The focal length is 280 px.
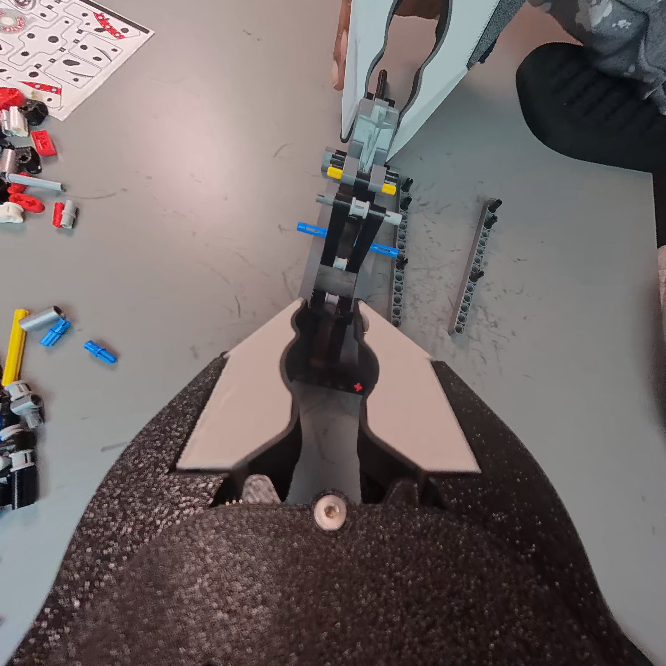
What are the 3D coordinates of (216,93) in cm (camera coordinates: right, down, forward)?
(-8.8, -18.0, 21.0)

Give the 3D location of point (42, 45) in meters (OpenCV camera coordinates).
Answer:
(-0.203, -0.201, 0.196)

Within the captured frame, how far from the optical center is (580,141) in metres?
0.242

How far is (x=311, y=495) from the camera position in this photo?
0.148 meters

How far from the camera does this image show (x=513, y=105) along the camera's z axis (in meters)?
0.261

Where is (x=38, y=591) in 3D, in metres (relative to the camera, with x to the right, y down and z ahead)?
(-0.127, 0.112, 0.121)

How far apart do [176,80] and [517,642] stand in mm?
318

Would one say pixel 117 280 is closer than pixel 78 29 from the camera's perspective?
Yes

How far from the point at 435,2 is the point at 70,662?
0.327 meters

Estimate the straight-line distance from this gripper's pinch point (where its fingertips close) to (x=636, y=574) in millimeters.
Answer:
236

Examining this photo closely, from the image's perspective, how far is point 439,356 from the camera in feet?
0.597

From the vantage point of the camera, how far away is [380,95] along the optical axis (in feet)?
0.749

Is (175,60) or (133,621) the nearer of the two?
(133,621)

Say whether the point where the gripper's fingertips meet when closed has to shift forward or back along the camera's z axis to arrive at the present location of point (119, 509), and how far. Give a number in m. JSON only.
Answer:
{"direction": "back", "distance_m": 0.097}

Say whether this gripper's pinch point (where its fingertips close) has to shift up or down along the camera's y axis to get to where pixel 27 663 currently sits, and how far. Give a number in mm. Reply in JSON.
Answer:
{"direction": "down", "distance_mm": 60}

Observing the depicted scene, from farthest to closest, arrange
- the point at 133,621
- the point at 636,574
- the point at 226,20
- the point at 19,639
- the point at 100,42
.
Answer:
the point at 226,20
the point at 100,42
the point at 636,574
the point at 19,639
the point at 133,621

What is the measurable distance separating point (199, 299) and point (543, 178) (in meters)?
0.295

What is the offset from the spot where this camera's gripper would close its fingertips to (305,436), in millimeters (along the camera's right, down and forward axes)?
(-16, 72, 3)

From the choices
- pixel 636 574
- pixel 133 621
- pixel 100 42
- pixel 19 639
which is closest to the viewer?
pixel 133 621

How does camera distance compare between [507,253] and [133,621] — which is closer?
[133,621]

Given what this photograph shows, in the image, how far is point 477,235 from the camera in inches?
8.16

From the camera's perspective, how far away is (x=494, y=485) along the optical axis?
60mm

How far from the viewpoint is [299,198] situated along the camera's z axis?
19.7 cm

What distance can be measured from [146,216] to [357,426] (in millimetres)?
183

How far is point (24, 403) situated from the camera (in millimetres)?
133

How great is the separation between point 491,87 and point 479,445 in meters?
0.343

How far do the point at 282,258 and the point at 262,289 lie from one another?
0.026 metres
